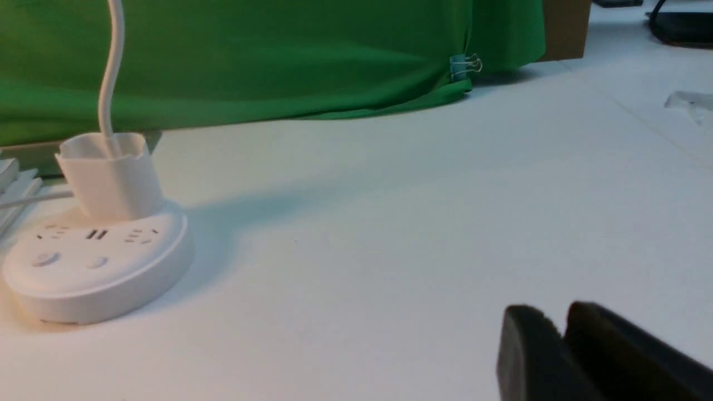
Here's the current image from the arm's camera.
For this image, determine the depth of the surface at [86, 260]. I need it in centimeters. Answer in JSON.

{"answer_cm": 36.2}

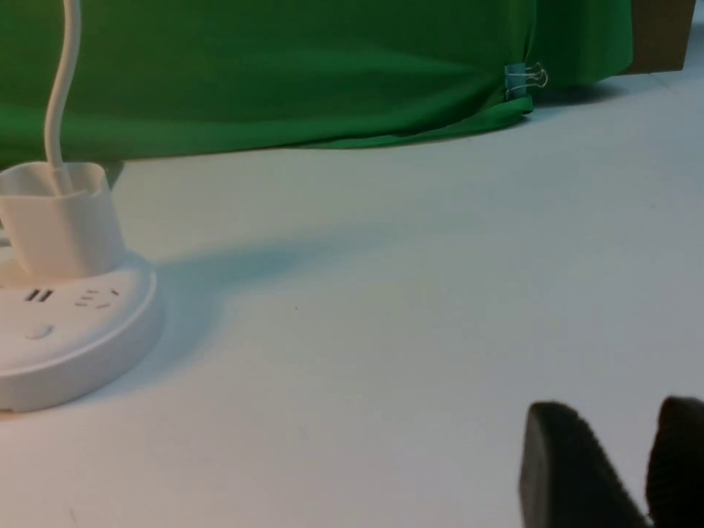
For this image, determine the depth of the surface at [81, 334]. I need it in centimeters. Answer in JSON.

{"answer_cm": 36.1}

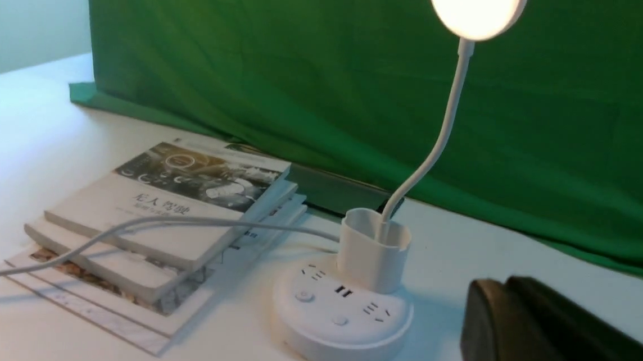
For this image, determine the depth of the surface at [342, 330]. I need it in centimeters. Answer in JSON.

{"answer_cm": 43.7}

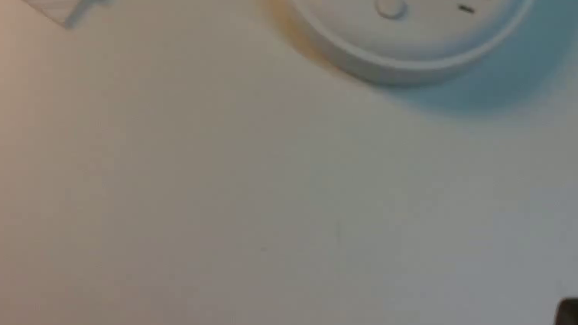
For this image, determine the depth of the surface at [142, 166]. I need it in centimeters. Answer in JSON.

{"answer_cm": 33.8}

